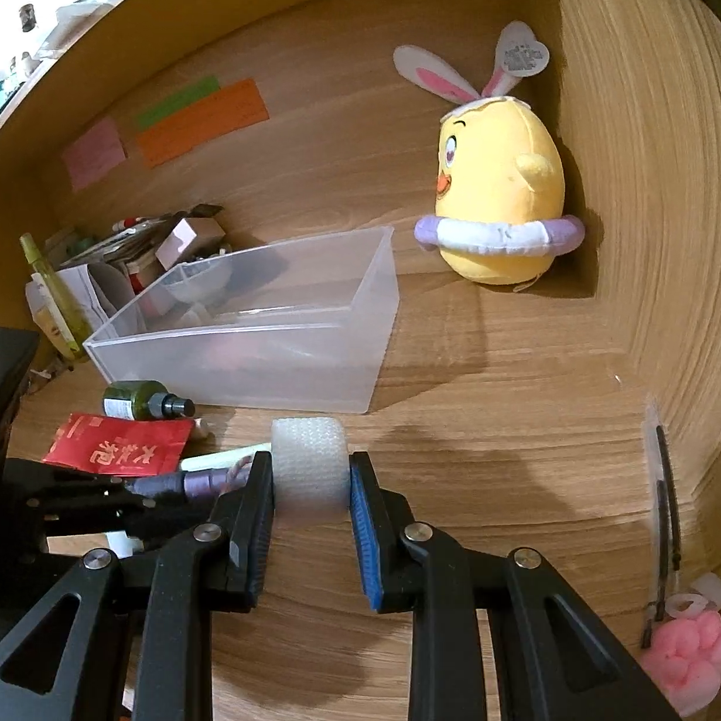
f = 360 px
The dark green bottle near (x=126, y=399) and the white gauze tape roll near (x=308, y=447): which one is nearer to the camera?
Going with the white gauze tape roll.
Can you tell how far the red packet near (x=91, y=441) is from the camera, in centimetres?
Maybe 24.1 cm.
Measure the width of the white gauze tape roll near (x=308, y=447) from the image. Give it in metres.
I'd put it at 0.024 m.
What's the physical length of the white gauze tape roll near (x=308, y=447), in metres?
Looks like 0.036 m.
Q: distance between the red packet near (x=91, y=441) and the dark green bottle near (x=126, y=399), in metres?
Looks like 0.046 m.
